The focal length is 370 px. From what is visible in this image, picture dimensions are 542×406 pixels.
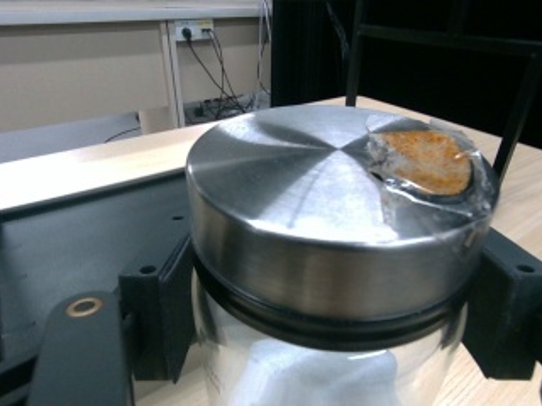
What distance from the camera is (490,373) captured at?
0.247ft

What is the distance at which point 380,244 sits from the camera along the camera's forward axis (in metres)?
0.053

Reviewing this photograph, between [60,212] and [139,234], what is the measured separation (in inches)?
3.39

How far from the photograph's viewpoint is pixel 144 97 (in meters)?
1.657

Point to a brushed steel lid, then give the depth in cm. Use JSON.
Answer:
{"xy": [326, 195], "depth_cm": 6.2}

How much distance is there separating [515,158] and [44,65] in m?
1.575

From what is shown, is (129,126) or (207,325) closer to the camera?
(207,325)

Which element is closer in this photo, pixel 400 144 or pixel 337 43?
pixel 400 144

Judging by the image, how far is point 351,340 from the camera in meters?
0.060

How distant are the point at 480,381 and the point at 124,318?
203 millimetres

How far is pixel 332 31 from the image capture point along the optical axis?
4.239 ft

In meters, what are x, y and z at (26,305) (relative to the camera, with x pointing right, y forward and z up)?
(-0.155, 0.238, -0.065)

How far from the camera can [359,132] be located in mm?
82

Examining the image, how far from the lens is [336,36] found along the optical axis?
1.316 meters

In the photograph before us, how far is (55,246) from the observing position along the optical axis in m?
0.290

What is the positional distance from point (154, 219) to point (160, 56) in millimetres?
1494

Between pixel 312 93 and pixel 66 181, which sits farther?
pixel 312 93

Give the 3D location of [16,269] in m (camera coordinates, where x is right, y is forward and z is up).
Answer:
(-0.181, 0.267, -0.047)
